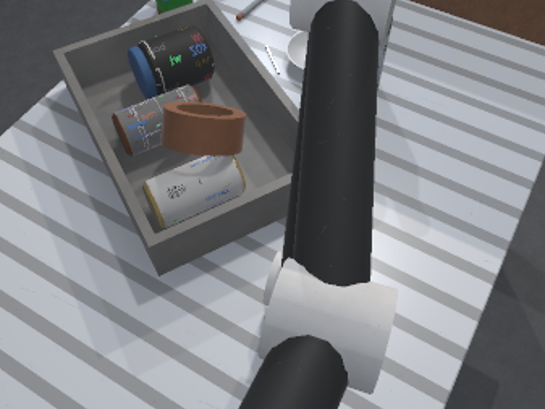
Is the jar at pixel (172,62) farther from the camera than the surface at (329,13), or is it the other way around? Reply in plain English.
Out of the jar at pixel (172,62) and the surface at (329,13), the one further from the camera is the jar at pixel (172,62).
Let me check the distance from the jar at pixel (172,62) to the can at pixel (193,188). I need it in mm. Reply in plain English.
In the real scene, the jar at pixel (172,62) and the can at pixel (193,188) are separated by 219 millimetres, point to point.
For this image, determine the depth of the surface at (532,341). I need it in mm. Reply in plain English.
The distance from the camera to the surface at (532,341) comes out to 1619 millimetres.
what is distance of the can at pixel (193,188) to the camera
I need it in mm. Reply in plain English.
As far as I can tell, the can at pixel (193,188) is 739 millimetres from the camera.
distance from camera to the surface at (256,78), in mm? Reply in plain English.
The surface at (256,78) is at a depth of 858 millimetres.
